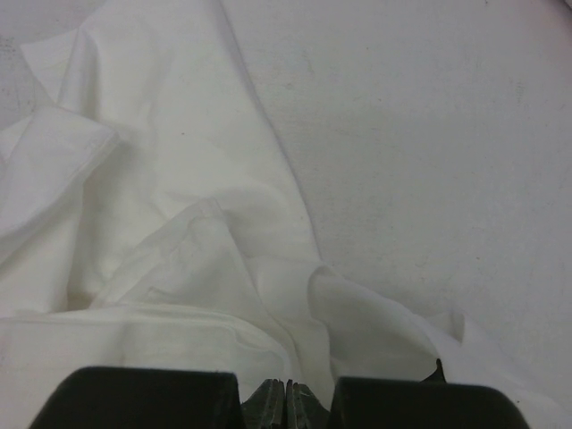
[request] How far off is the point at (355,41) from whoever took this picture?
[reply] Somewhere near 9.8 in.
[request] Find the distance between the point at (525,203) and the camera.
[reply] Somewhere near 9.4 in.
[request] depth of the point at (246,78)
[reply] 9.3 in.
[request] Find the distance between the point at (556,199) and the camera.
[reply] I'd estimate 9.5 in.
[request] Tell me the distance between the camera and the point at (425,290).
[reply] Looks like 8.8 in.
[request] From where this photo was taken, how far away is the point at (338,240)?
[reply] Close to 8.8 in.
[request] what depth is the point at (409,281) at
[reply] Looks like 8.8 in.
